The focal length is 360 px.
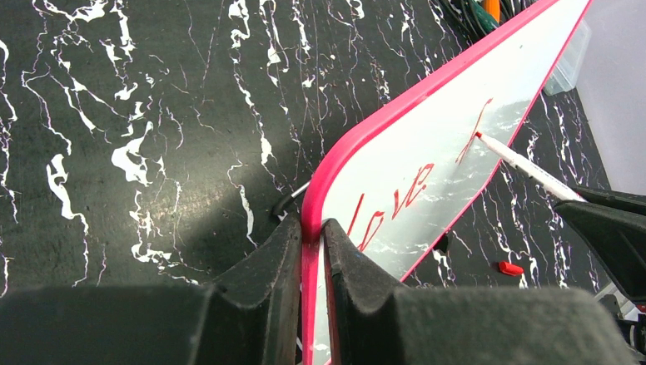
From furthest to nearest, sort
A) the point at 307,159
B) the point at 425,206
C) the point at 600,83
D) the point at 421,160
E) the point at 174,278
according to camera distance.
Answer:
the point at 600,83
the point at 307,159
the point at 174,278
the point at 425,206
the point at 421,160

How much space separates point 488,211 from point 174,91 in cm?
44.4

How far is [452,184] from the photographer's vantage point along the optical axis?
0.970 ft

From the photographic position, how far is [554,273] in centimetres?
57.8

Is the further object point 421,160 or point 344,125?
point 344,125

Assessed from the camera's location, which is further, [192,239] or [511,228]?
[511,228]

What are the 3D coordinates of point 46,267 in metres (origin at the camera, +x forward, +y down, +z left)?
(0.260, 0.063, 0.205)

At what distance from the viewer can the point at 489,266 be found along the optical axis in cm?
50.4

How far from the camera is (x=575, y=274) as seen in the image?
60.8 cm

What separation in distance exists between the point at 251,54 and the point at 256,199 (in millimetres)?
157

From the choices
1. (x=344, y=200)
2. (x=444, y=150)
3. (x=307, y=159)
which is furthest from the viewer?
(x=307, y=159)

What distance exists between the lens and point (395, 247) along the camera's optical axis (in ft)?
0.88

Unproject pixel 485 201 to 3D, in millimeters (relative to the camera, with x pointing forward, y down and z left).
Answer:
(527, 28, -237)

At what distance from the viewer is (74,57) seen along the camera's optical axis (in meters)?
0.29

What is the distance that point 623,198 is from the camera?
244mm

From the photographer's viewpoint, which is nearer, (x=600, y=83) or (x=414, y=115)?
(x=414, y=115)

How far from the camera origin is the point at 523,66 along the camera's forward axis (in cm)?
24.7

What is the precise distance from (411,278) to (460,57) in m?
0.32

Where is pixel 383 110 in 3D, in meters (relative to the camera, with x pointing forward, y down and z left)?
(0.134, -0.027, -0.022)

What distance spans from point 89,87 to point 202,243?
0.16 metres

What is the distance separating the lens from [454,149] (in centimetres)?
24.0

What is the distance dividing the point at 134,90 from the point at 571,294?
352 mm

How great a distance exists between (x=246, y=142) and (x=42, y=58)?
0.591 feet
